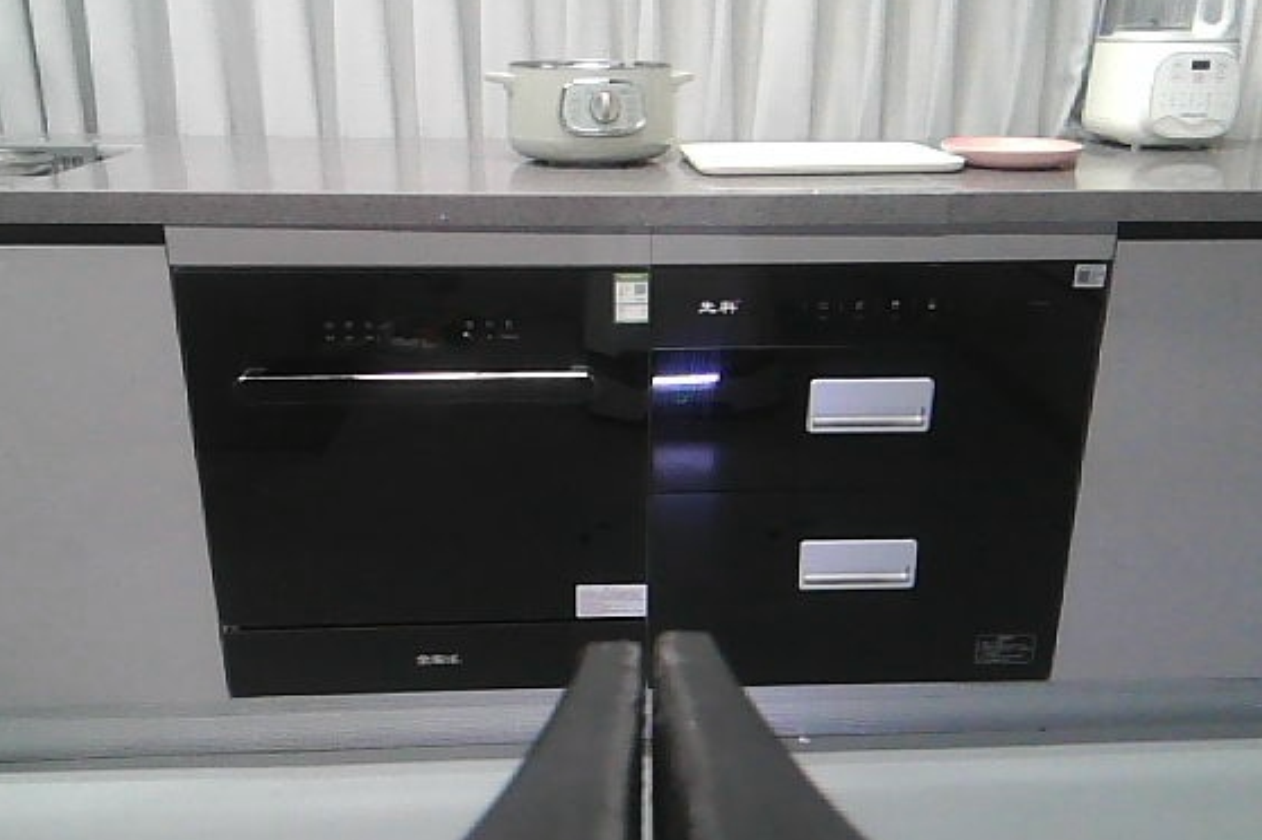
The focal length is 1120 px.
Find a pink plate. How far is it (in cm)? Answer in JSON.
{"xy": [998, 152], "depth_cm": 156.6}
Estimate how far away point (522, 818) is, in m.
0.082
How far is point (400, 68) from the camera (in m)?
1.931
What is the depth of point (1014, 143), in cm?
168.6
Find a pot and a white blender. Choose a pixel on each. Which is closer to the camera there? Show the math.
Pot: pixel (579, 111), depth ≈ 152.3 cm
White blender: pixel (1166, 77), depth ≈ 175.4 cm
Comparison: 152.3 < 175.4
Closer: pot
